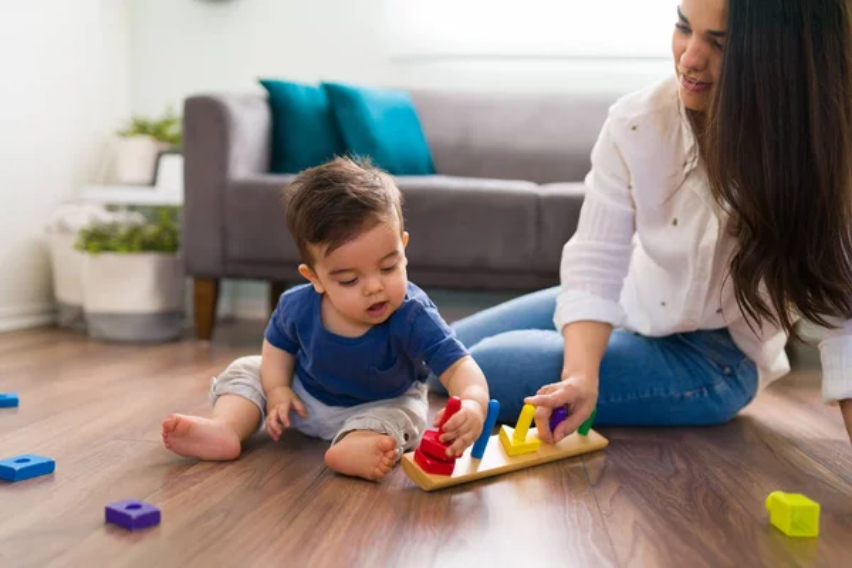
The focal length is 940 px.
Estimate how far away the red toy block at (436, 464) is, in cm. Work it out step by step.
Endpoints: (413, 458), (453, 470)
True size ≈ 5.1 cm
Size in pixels = √((453 - 413)² + (470 - 458)²) = 42 px
Depth = focal length × true size / size in pixels = 940 × 5.1 / 42 = 114.1 cm
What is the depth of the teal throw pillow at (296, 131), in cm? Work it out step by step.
Endpoints: (294, 81), (294, 173)
True size ≈ 26.3 cm
Size in pixels = 173 - 81 = 92 px
Depth = focal length × true size / size in pixels = 940 × 26.3 / 92 = 268.7 cm
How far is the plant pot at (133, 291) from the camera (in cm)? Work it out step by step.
Endpoints: (82, 297), (184, 297)
True size ≈ 27.5 cm
Size in pixels = 184 - 82 = 102 px
Depth = focal length × true size / size in pixels = 940 × 27.5 / 102 = 253.4 cm
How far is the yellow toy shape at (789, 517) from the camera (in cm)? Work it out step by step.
Endpoints: (765, 506), (820, 506)
True size ≈ 5.9 cm
Size in pixels = 820 - 765 = 55 px
Depth = focal length × true size / size in pixels = 940 × 5.9 / 55 = 100.8 cm
